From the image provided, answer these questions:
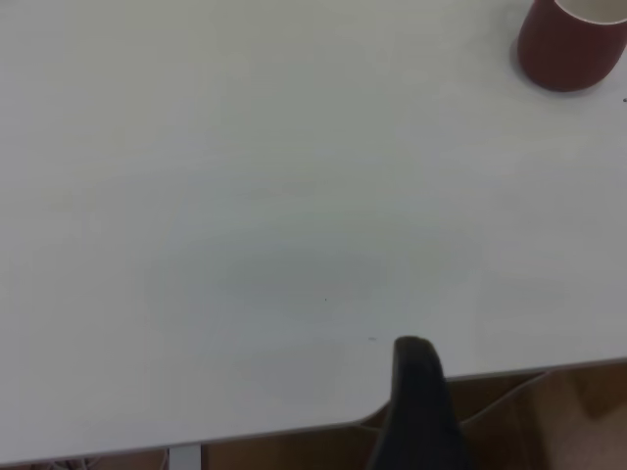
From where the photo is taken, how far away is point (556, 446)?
1.170 m

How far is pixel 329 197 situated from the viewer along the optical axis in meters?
0.526

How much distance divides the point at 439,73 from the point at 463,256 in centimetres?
19.5

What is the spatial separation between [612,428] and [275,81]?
1005 mm

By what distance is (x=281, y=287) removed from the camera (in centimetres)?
49.0

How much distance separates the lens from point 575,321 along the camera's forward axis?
0.478 meters

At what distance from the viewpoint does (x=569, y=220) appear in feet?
1.694

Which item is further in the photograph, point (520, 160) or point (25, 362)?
point (520, 160)

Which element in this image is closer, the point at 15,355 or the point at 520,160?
the point at 15,355

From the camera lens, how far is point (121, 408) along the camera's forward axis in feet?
1.473

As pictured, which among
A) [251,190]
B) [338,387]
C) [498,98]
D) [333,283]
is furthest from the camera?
[498,98]

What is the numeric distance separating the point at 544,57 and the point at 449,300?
243mm

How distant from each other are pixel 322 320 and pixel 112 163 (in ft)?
0.783

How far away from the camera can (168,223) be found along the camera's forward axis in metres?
0.514

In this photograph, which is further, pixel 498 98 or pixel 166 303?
pixel 498 98

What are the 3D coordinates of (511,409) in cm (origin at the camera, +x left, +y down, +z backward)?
(-37.9, 33.3, -119.7)

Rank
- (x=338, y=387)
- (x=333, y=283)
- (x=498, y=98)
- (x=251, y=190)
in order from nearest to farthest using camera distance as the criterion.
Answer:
(x=338, y=387) → (x=333, y=283) → (x=251, y=190) → (x=498, y=98)

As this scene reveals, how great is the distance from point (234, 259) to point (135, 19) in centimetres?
29.0

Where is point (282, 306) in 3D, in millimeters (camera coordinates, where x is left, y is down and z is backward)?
(30, 52, -483)

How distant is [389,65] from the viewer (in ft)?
1.937

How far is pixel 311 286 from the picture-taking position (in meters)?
0.490

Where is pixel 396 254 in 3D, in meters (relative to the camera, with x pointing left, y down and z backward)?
(-0.064, 0.010, -0.503)

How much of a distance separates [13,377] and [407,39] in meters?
0.466
